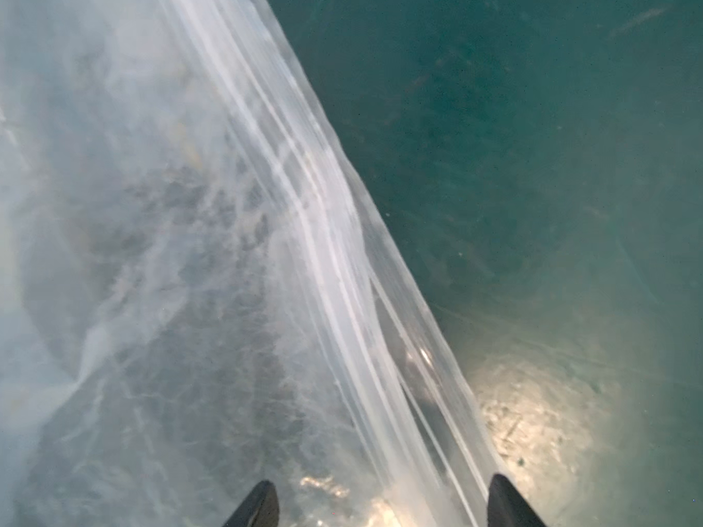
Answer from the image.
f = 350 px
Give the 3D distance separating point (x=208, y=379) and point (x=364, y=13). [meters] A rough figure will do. 0.13 meters
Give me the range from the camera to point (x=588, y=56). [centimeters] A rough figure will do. 11 centimeters
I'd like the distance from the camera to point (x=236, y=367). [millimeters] 126 millimeters
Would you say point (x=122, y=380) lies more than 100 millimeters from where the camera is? yes
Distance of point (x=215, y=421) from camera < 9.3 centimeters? no
